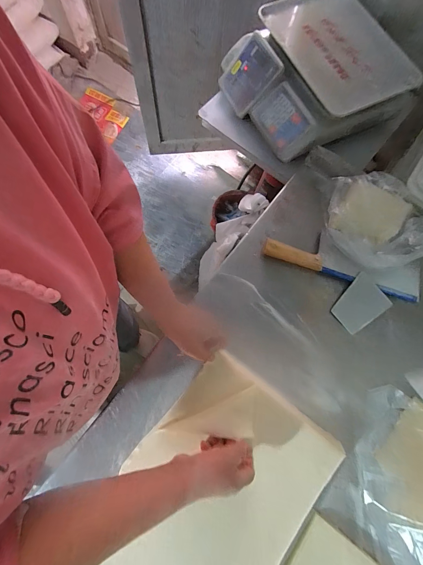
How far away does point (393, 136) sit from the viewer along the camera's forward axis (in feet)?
2.750

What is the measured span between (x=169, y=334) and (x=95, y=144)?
10.37 inches

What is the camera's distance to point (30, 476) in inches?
10.15

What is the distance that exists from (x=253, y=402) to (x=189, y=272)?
39.28 inches

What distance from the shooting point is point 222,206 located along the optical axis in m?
1.232

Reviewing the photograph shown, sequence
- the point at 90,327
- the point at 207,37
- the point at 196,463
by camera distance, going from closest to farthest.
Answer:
the point at 90,327 → the point at 196,463 → the point at 207,37

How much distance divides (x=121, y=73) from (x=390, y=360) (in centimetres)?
207.7

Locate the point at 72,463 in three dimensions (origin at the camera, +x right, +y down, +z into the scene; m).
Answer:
(-0.220, 0.285, 0.411)

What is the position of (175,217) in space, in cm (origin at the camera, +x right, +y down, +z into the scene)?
(-20.6, -36.1, 145.6)

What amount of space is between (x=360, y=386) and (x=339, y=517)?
21.2 centimetres

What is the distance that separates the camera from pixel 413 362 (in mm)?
521

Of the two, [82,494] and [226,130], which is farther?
[226,130]

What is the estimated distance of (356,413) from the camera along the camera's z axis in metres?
0.483

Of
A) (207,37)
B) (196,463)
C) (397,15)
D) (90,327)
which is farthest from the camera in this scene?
(207,37)

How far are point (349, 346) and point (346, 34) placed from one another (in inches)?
26.78

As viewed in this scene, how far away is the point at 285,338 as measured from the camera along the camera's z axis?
19.86 inches

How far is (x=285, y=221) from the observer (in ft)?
1.867

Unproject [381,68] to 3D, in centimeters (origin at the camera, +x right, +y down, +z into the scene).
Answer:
(35.5, -45.1, 57.6)

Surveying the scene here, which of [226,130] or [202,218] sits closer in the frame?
[226,130]

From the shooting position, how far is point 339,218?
0.536 m

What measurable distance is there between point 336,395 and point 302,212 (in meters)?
0.361

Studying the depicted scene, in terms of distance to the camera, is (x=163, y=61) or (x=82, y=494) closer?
(x=82, y=494)

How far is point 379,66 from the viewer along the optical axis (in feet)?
1.901
